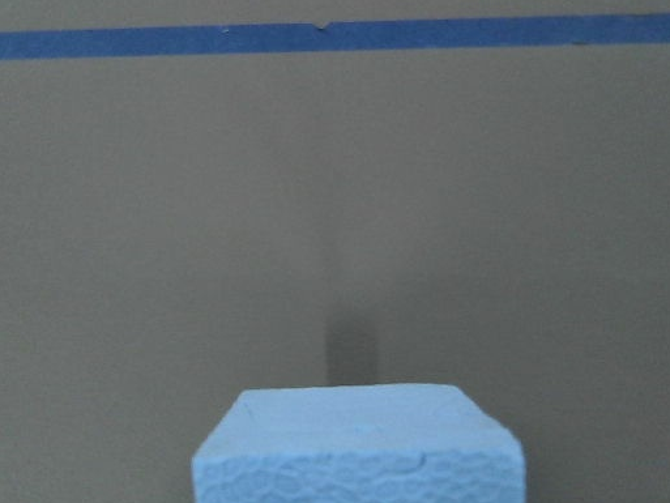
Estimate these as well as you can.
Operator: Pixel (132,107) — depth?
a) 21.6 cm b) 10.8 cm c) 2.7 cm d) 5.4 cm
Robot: a
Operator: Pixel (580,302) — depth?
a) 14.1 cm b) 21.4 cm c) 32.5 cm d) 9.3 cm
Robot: b
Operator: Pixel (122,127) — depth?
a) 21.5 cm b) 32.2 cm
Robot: a
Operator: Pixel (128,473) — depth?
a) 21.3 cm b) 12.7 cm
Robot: a
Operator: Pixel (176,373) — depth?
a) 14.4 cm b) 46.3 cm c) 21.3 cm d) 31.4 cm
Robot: c
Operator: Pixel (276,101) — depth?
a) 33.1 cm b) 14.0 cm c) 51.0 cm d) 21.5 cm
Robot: d
